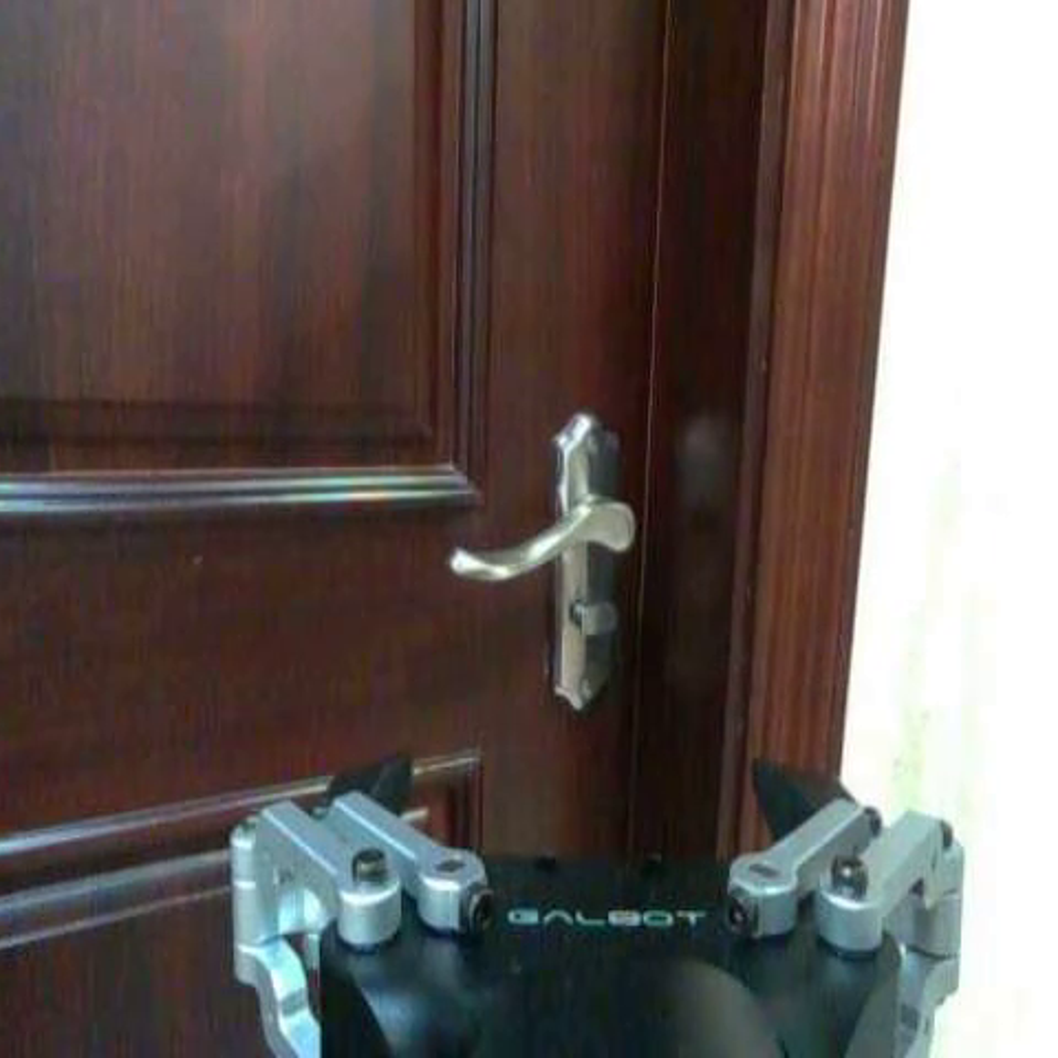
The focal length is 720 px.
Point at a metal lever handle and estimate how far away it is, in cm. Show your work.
Pixel: (605, 523)
Endpoints: (449, 563), (633, 518)
Size in the image = √((633 − 449)² + (563 − 518)²) = 189 px
Physical size ≈ 12.2 cm
Distance from the camera = focal length × physical size ÷ size in the image = 720 × 12.2 ÷ 189 = 46.5 cm
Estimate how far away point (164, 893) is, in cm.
42.3
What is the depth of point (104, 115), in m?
0.362
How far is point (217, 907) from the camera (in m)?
0.437
